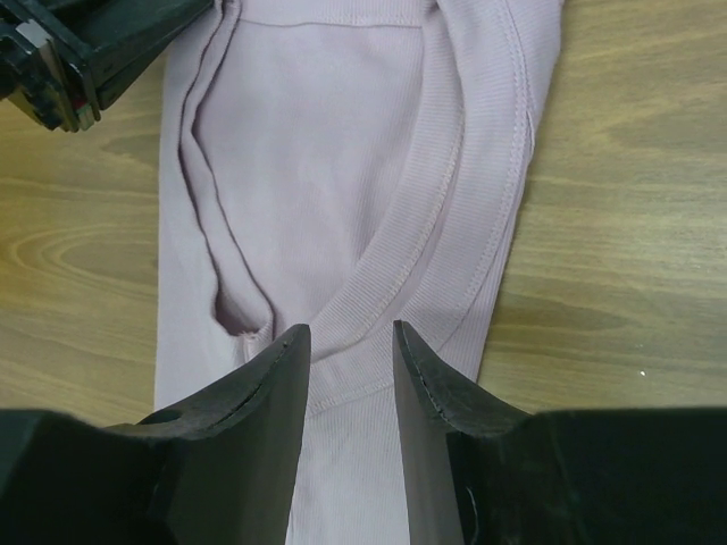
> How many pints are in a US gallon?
8 pints
> Using depth, how far is the point at column 471, row 268 from the point near column 392, row 267? Answer in a sentence.
From the point at column 471, row 268 to the point near column 392, row 267 it is 3.7 centimeters.
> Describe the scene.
A pale pinkish-lilac piece of ribbed fabric, possibly a garment, lies folded and rumpled on a wood-grain surface. Two dark gripper fingers reach in from the bottom of the view, and another dark mechanical part is visible at the top left.
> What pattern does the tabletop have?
It has a wood grain pattern with curved, darker lines.
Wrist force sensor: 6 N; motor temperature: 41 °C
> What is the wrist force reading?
6 N
> Please compute the straight-line distance between the point at column 60, row 392 and the point at column 414, row 173. Answer in a sentence.
As the crow flies, the point at column 60, row 392 to the point at column 414, row 173 is 31.2 centimeters.
